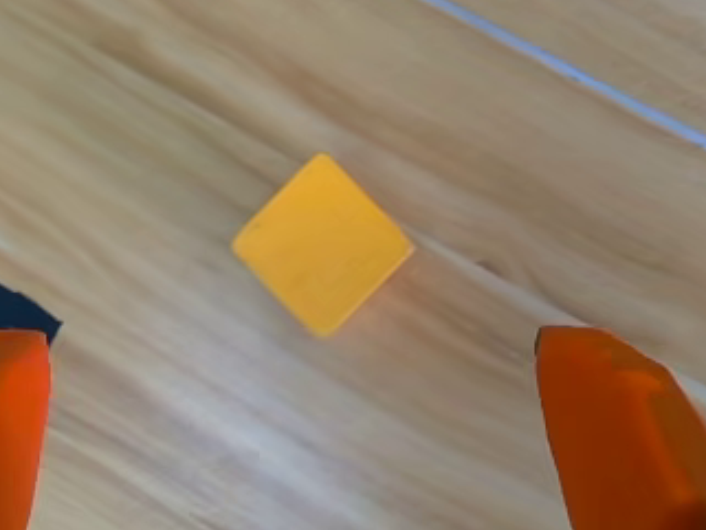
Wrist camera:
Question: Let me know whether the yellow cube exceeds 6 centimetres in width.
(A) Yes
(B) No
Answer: B

